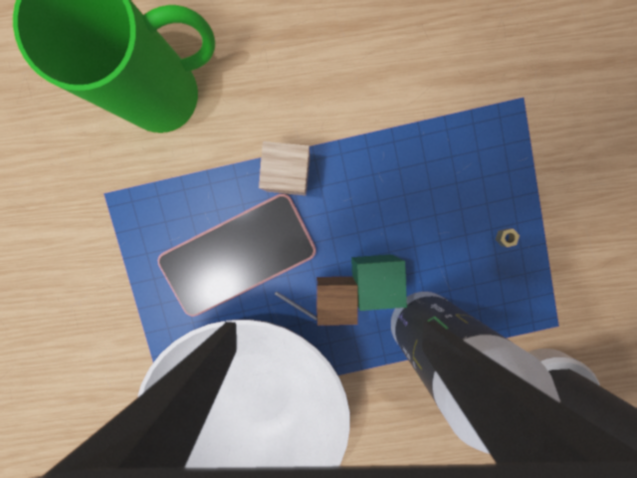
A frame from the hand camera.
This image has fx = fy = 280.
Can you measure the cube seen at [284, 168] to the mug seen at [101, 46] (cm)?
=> roughly 17.8 centimeters
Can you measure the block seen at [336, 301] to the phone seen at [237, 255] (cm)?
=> roughly 10.4 centimeters
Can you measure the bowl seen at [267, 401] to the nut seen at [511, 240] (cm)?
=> roughly 29.3 centimeters
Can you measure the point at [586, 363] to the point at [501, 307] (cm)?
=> roughly 11.3 centimeters
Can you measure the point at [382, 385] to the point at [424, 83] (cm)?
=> roughly 30.4 centimeters
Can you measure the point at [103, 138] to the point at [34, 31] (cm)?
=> roughly 9.5 centimeters
